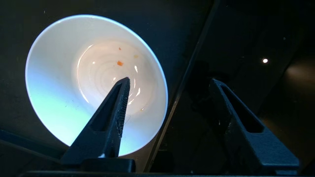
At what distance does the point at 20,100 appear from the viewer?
0.662ft

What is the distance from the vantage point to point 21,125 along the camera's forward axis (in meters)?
0.21

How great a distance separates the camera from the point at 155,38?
161 millimetres

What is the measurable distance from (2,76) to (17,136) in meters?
0.09

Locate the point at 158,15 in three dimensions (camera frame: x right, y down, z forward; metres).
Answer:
(0.000, -0.072, 0.154)

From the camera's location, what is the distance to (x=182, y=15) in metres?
0.15

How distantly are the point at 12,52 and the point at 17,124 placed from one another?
3.90 inches

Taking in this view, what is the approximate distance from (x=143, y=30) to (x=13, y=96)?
0.626 ft

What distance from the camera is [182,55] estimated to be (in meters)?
0.16

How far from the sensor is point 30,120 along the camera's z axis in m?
0.21

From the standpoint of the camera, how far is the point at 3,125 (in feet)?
0.72

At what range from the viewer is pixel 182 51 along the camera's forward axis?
0.16 m

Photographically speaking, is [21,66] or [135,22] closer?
[135,22]

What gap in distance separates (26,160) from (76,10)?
0.722 ft

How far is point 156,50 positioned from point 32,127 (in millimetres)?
199

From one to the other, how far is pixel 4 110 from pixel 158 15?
0.24 meters

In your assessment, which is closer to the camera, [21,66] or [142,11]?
[142,11]

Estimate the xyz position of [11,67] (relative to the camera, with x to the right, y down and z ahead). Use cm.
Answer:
(-17.8, -2.6, 19.0)

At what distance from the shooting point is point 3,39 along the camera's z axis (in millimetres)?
180

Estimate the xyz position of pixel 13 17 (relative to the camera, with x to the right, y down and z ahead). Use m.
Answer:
(-0.158, -0.079, 0.171)
